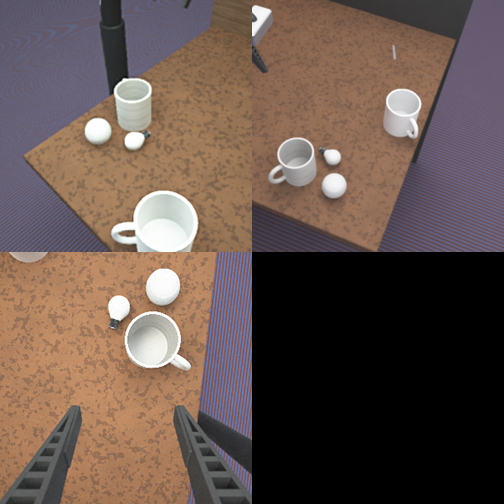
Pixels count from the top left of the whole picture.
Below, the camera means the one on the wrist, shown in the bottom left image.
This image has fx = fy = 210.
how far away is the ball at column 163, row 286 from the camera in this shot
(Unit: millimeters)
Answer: In this image, the depth of the ball at column 163, row 286 is roughly 328 mm.
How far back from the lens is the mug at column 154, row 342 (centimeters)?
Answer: The distance between the lens and the mug at column 154, row 342 is 38.2 cm.
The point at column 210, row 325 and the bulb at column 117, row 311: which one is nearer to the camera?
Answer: Of the point at column 210, row 325 and the bulb at column 117, row 311, the one in front from the camera's view is the bulb at column 117, row 311.
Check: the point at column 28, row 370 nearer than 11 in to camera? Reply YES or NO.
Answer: NO
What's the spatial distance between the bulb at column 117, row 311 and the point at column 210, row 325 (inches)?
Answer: The 3D distance between the bulb at column 117, row 311 and the point at column 210, row 325 comes to 41.4 in.
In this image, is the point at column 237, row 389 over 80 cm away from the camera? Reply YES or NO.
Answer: YES
